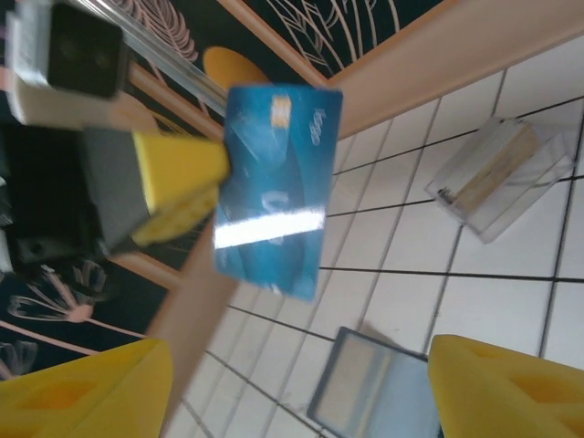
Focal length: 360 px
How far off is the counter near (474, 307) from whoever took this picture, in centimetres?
33.1 cm.
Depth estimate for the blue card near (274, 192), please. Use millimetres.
152 mm.
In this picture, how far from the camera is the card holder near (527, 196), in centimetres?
34.7 cm.
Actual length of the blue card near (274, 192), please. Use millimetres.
86 mm.
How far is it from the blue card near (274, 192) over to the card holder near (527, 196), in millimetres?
307 mm.
